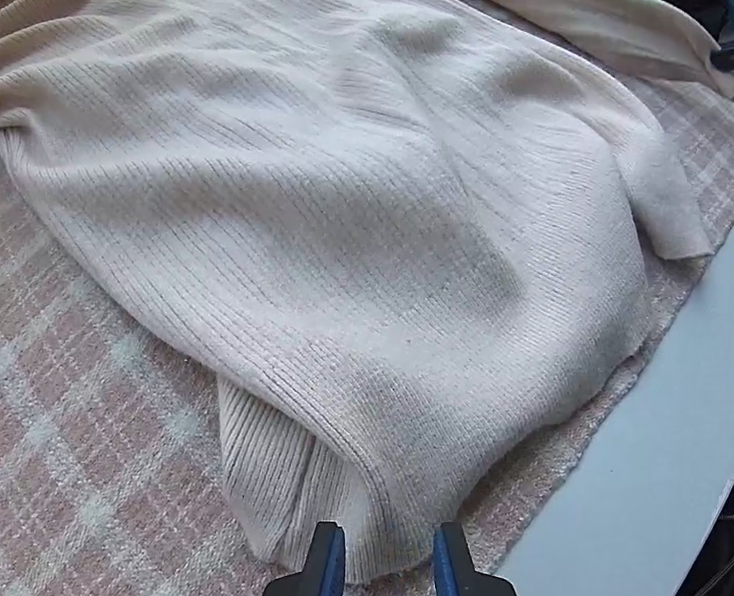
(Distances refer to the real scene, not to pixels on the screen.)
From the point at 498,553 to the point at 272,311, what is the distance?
11.2 centimetres

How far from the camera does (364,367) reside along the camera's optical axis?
15.2 centimetres

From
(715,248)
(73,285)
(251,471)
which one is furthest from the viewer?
(715,248)

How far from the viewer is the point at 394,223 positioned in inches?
7.58

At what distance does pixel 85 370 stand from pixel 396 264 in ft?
0.406

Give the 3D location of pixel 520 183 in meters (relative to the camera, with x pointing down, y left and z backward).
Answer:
(-0.056, -0.070, -0.220)

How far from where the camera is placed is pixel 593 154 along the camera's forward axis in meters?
0.236

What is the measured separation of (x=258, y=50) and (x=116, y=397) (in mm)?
195

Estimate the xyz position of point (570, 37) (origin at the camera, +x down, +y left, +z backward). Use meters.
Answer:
(-0.208, -0.147, -0.316)

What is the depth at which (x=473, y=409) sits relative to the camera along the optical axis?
0.517 feet

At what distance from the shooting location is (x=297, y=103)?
0.224 metres

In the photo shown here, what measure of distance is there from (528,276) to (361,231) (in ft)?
0.230

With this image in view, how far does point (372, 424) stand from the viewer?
0.463ft

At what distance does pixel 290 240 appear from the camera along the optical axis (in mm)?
186

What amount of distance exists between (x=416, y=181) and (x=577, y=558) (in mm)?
157

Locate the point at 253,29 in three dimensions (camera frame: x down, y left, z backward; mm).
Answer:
(-163, 67, -256)

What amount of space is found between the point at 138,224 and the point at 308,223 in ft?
0.225

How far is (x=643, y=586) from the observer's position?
14.1cm

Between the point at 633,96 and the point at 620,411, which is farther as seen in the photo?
the point at 633,96

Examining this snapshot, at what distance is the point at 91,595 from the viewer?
121mm

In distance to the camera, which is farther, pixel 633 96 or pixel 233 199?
pixel 633 96

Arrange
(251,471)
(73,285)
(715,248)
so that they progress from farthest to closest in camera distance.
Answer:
(715,248) → (73,285) → (251,471)

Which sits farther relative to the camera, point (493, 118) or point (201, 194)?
point (493, 118)
